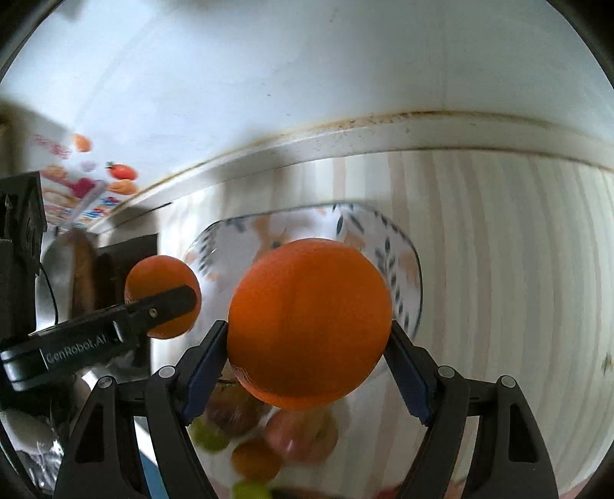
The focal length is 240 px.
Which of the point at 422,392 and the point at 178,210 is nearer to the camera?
the point at 422,392

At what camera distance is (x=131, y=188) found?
0.34 metres

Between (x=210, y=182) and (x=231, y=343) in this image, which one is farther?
(x=210, y=182)

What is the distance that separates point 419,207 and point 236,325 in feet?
0.64

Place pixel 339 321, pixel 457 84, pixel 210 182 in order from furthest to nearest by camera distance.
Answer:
pixel 210 182 → pixel 457 84 → pixel 339 321

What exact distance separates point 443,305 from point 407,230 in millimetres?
77

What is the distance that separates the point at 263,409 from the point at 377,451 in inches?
5.15

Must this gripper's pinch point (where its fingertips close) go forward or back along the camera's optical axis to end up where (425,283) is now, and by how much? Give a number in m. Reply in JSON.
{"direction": "forward", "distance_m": 0.063}

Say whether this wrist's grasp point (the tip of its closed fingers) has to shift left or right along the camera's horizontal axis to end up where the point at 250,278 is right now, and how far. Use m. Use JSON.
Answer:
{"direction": "left", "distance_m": 0.024}

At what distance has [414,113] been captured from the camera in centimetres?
18.0

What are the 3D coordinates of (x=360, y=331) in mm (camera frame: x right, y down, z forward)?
(20, 26, 83)

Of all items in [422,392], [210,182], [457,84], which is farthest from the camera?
[210,182]

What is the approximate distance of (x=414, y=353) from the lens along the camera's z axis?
78 millimetres

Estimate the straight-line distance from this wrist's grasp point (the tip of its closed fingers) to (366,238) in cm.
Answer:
11.1

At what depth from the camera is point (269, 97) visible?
181mm

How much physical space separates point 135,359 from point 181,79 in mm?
448

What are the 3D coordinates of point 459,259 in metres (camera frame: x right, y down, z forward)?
(0.140, -0.001, 0.183)

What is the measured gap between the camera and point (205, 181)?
316 millimetres

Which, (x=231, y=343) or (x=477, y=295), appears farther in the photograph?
(x=477, y=295)

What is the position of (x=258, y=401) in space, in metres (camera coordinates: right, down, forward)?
(-0.049, 0.148, 0.215)

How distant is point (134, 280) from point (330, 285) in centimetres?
13.6

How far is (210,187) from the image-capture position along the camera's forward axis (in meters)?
0.33

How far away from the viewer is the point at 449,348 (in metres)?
0.17

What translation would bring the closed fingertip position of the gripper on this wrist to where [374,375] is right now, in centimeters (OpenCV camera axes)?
(6.2, 6.9, 6.3)

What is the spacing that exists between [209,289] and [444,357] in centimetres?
26.8

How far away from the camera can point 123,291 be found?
1.076ft

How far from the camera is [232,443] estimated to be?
231 mm
